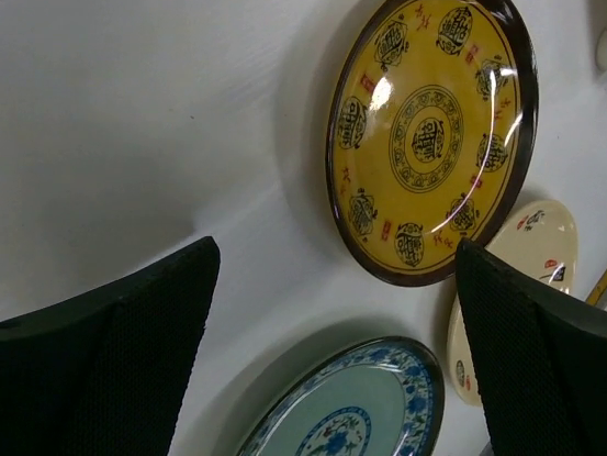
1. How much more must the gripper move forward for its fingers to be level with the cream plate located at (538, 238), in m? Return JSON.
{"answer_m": 0.100}
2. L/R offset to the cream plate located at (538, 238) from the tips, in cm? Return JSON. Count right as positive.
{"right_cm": 14.6}
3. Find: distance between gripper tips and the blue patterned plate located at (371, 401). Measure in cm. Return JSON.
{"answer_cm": 13.6}
